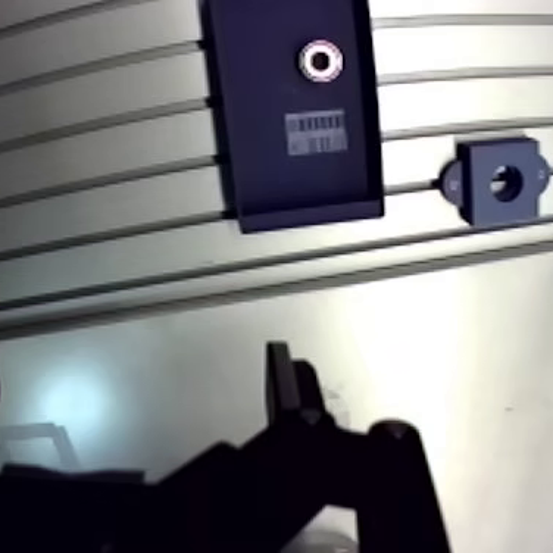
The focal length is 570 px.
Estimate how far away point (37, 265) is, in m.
0.506
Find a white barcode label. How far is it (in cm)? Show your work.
Pixel: (314, 127)
Endpoints: (314, 112), (318, 153)
Size in pixels = √((318 − 314)² + (153 − 112)²) = 41 px
Real size ≈ 3.5 cm
Depth = focal length × real size ÷ size in pixels = 570 × 3.5 ÷ 41 = 48.7 cm
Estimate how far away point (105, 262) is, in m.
0.508
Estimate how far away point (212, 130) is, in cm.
46.2
